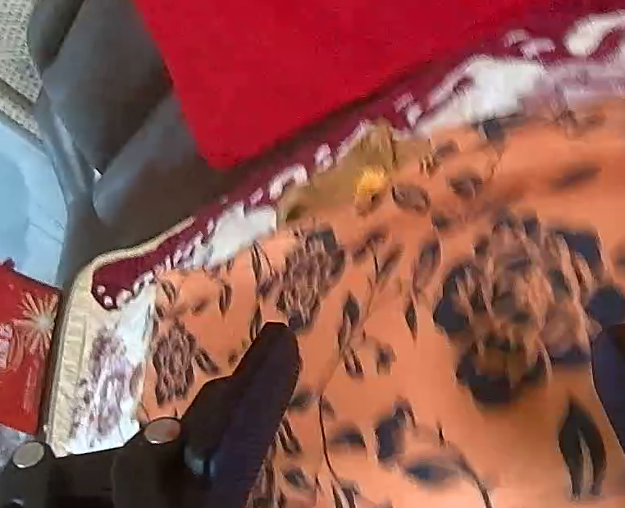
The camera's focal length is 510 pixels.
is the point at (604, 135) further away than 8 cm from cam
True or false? true
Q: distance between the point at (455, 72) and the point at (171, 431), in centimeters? approximately 31.4 cm
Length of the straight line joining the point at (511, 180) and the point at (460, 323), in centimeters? approximately 6.7 cm
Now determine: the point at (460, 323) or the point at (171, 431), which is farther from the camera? the point at (460, 323)
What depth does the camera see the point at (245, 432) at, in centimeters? approximately 8.9 cm
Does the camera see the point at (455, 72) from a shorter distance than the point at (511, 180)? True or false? false
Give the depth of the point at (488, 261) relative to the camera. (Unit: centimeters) approximately 19.4 cm
